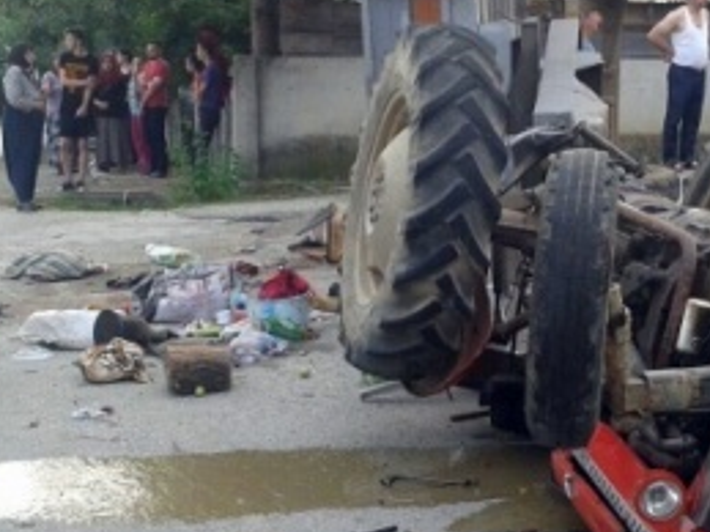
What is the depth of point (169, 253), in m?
11.45
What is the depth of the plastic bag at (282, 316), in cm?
878.9
